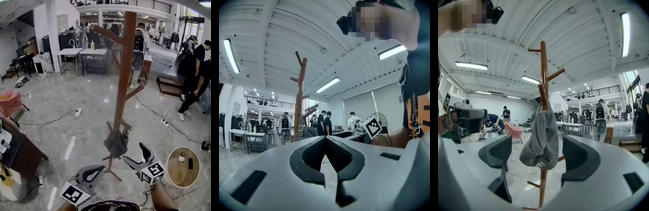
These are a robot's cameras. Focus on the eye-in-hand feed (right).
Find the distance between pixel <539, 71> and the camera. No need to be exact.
233 cm

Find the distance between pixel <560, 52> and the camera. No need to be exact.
145 cm

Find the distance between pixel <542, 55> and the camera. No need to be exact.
29 cm

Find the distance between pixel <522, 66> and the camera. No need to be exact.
197 cm

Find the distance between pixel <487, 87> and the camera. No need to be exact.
320 cm

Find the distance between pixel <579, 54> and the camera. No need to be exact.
141 cm

